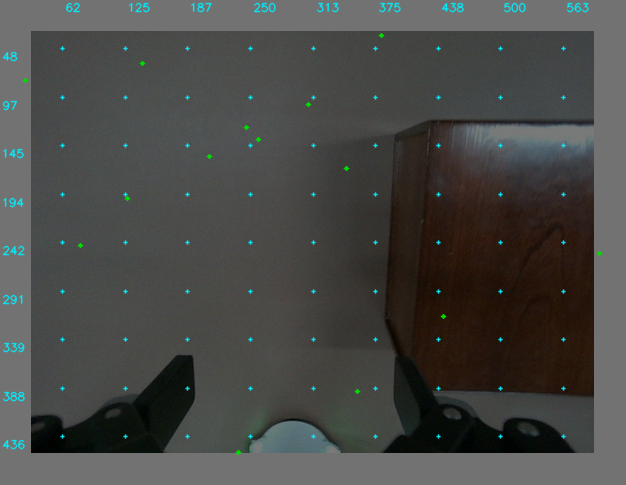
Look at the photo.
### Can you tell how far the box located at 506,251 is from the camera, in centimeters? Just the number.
40.2

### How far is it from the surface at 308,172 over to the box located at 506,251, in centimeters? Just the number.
33.8

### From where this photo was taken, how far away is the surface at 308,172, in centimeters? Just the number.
59.9

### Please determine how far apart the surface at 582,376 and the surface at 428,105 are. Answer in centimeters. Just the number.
44.9

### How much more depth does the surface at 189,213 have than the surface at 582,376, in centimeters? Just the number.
19.2

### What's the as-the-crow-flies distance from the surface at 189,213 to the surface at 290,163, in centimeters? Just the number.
20.9

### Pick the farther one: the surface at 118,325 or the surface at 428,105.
surface at 118,325

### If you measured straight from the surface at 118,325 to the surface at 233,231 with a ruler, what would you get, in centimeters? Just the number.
31.7

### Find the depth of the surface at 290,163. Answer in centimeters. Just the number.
59.7

